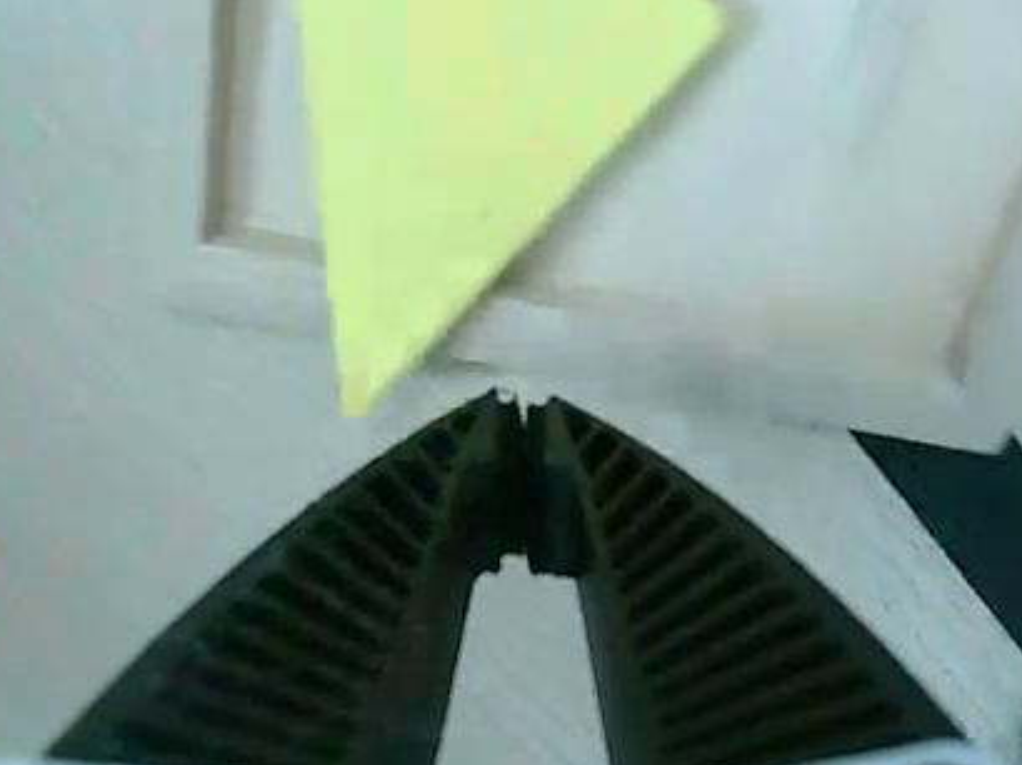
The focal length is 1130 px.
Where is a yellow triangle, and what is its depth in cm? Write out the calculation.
Location: (493, 21)
Edge pixels: (302, 56), (717, 13)
Size in the image = √((717 - 302)² + (56 - 13)²) = 417 px
Real size ≈ 5.1 cm
Depth = focal length · real size / size in the image = 1130 · 5.1 / 417 = 13.8 cm
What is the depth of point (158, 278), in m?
0.154
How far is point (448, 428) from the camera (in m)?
0.120
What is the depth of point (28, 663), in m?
0.186
